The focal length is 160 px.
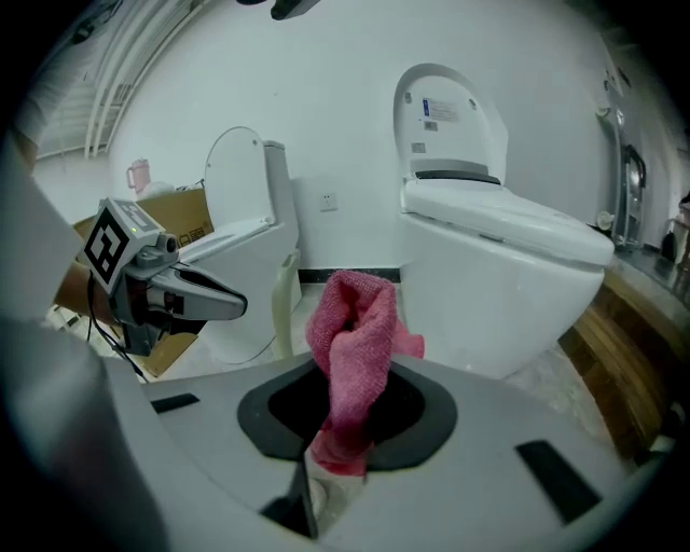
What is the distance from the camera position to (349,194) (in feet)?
2.348

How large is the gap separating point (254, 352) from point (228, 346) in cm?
10.0

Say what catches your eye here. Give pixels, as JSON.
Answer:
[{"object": "brush", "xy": [284, 298]}]

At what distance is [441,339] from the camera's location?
0.322 m

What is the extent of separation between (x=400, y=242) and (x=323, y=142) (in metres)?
0.581

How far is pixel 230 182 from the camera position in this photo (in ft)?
1.701

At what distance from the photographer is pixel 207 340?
43.1cm

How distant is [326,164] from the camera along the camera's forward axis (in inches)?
26.23

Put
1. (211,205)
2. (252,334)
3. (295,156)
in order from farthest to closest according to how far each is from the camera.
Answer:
(295,156) → (211,205) → (252,334)

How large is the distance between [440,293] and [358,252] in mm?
587

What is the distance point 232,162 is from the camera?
483 millimetres

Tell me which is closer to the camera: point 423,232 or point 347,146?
point 423,232

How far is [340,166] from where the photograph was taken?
2.173ft

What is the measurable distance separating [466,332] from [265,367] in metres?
0.321

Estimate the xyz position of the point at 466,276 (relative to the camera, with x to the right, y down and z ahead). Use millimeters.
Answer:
(181, 5, 216)

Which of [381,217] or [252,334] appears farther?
[381,217]

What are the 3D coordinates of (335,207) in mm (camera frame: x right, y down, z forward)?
(-57, -318, 753)

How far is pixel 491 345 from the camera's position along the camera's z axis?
0.699ft
